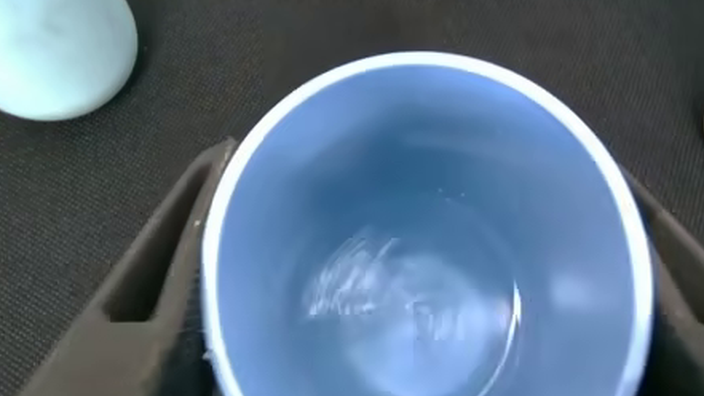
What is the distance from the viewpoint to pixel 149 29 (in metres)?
0.219

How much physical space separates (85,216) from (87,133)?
0.114ft

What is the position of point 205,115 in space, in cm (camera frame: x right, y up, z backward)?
(-5.8, 3.2, -20.4)

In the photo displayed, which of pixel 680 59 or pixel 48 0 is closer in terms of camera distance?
pixel 48 0

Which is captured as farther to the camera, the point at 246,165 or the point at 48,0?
the point at 48,0

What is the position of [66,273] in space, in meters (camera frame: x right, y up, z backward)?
(-0.103, -0.027, -0.186)

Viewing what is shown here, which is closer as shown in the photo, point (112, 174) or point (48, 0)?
point (48, 0)

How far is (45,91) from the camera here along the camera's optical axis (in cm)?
18.5

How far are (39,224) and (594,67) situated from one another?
22.7 cm

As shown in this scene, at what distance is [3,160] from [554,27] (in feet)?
0.756

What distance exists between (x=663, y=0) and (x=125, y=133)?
23.4cm

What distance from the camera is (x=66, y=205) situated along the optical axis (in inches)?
7.65

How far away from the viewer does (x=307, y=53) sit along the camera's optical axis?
0.705 feet

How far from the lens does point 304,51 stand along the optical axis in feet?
0.706

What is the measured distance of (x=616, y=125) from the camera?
7.98 inches

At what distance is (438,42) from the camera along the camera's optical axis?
0.712 feet

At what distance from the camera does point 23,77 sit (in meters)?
0.175
